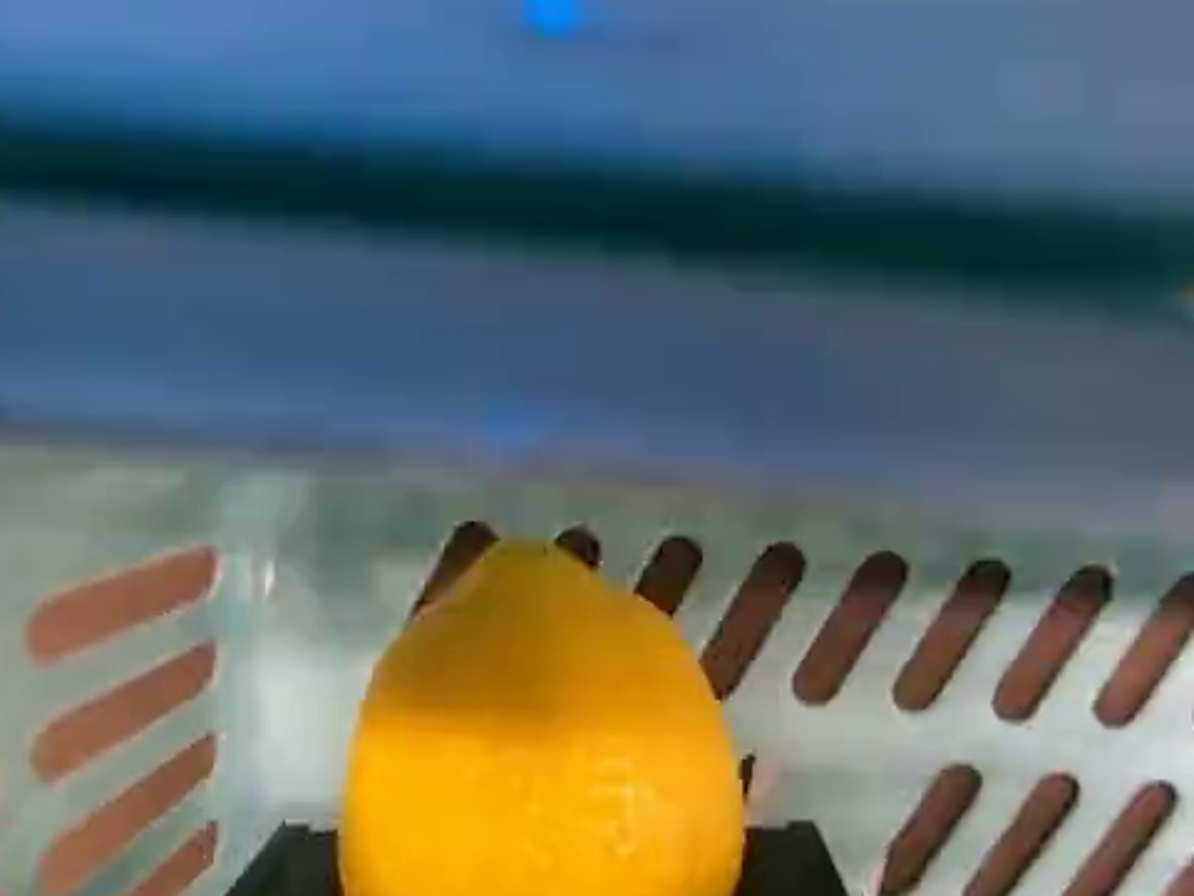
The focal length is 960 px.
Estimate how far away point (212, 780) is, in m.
0.20
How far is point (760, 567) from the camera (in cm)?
20.6
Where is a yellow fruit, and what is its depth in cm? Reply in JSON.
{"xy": [539, 837], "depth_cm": 11.0}
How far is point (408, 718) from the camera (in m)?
0.12
